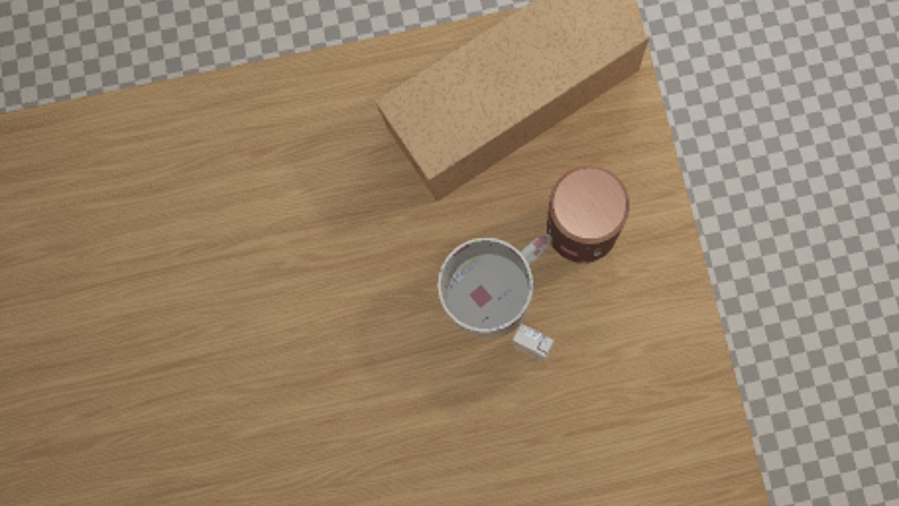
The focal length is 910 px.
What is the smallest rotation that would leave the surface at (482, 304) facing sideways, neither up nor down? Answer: ~90 deg.
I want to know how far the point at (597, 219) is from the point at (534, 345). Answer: ~129 millimetres.
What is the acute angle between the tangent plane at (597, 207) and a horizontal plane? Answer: ~0 deg.
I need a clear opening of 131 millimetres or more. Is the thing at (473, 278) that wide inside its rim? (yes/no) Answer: No.
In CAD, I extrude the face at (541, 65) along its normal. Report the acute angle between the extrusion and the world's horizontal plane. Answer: ~90 deg.
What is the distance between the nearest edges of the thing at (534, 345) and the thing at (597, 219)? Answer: ~87 millimetres.
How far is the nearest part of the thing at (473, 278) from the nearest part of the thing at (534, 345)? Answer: ~6 millimetres.
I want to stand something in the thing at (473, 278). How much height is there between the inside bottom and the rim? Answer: ~71 millimetres.
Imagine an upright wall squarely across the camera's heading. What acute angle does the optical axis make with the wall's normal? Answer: ~78 deg.
